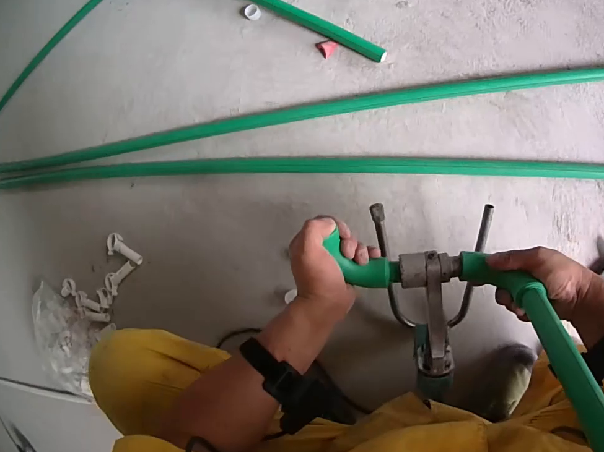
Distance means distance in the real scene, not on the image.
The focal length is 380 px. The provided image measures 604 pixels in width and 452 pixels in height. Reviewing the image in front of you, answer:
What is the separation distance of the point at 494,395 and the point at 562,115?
1.665 feet

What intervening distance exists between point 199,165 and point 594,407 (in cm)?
69.8

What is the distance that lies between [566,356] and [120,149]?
861 mm

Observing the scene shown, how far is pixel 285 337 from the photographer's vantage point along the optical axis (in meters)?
0.363

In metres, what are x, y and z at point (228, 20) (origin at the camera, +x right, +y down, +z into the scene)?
(-0.171, -0.396, 0.677)

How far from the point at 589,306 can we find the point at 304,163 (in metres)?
0.494

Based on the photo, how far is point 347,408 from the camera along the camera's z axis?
2.066 feet

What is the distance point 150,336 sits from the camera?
39.6 centimetres

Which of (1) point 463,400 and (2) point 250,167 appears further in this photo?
(2) point 250,167

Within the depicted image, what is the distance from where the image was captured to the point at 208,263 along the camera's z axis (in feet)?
2.397

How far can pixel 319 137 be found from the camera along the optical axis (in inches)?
25.28

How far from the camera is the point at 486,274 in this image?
37.7 centimetres

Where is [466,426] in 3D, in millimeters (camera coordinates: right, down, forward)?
(120, 169, 260)

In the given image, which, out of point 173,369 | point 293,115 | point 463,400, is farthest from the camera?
point 293,115

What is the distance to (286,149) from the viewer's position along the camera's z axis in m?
0.661

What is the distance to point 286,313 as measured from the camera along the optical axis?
382 millimetres

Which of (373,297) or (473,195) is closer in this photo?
(473,195)

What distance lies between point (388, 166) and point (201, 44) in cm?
45.4

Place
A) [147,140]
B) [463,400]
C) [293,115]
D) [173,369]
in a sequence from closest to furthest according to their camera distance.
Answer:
[173,369]
[463,400]
[293,115]
[147,140]

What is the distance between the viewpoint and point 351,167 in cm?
63.6

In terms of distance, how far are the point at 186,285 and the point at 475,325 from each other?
0.558 meters

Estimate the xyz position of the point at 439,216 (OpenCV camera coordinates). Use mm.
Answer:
(226, -14, 599)

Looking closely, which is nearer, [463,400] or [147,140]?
[463,400]
